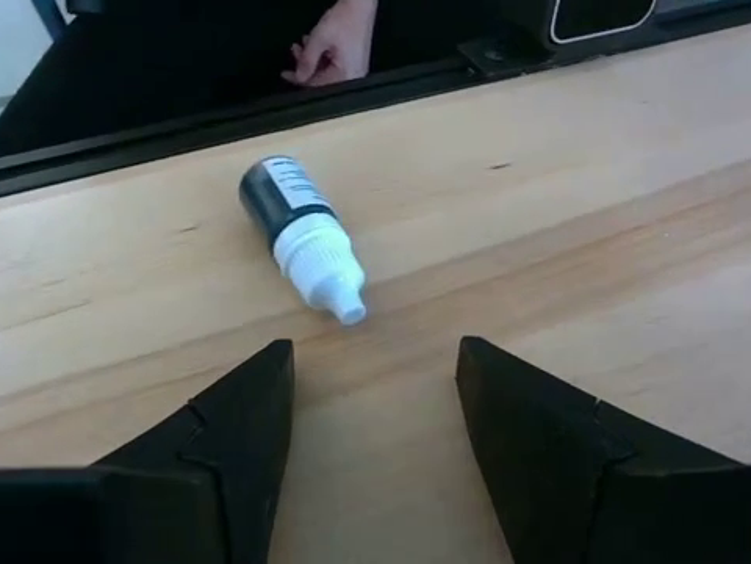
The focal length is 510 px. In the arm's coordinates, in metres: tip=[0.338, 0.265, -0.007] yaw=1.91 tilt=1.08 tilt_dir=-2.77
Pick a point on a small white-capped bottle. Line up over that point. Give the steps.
Small white-capped bottle: at (288, 209)
Spot straight below the gripper: (389, 375)
Error right in the image ≈ -0.021 m
Error up in the image ≈ 0.028 m
Image right, in the arm's axes = (cos(yaw), sin(yaw)) = (cos(1.91), sin(1.91)) = (-0.333, 0.943)
Image up, in the arm's axes = (-sin(yaw), cos(yaw)) = (-0.943, -0.333)
Move = error right × image right + error up × image up = -0.021 × (-0.333, 0.943) + 0.028 × (-0.943, -0.333) = (-0.019, -0.029) m
Target = tip + move = (0.338, 0.265) + (-0.019, -0.029) = (0.319, 0.236) m
Length of the move = √((-0.019)² + (-0.029)²) = 0.035 m
Already lined up (within 0.02 m)? 0.035 ≥ 0.02, so no
